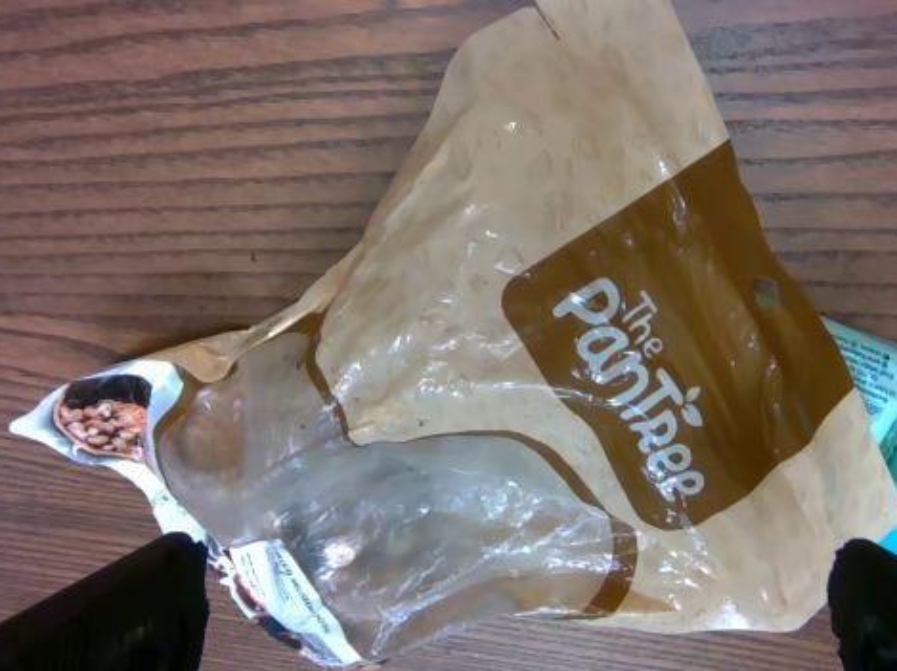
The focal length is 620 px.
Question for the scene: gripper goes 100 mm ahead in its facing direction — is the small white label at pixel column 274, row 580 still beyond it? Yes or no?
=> No.
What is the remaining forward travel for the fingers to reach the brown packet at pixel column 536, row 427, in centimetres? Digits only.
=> 4.7
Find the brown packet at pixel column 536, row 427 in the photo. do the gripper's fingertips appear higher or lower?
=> Lower.
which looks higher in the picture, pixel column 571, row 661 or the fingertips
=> The fingertips.
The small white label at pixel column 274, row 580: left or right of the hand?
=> left
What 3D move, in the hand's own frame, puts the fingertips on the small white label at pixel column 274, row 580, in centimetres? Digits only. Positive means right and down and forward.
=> [-7.9, 7.2, 6.8]
